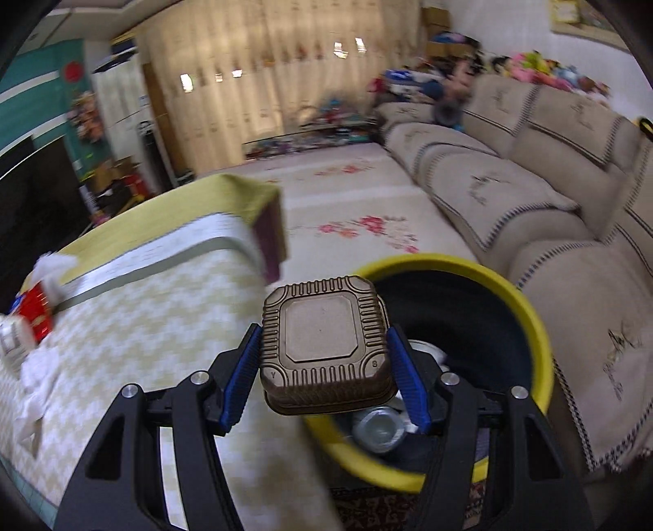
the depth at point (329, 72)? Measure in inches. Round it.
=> 79 in.
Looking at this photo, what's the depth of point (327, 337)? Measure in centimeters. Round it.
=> 11 cm.
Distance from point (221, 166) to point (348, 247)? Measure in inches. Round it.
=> 88 in.
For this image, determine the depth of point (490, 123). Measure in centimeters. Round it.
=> 119 cm.
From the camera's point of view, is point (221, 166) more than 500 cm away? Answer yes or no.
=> No.
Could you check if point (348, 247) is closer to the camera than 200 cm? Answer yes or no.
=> Yes.
